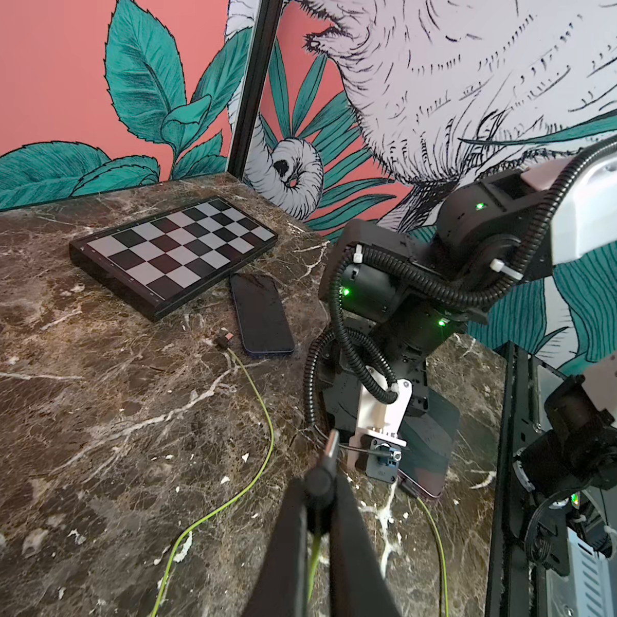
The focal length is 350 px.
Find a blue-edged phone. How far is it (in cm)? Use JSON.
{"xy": [261, 315], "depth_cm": 49.1}
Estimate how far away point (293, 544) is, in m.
0.070
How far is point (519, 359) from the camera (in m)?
0.670
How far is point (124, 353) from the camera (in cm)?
37.7
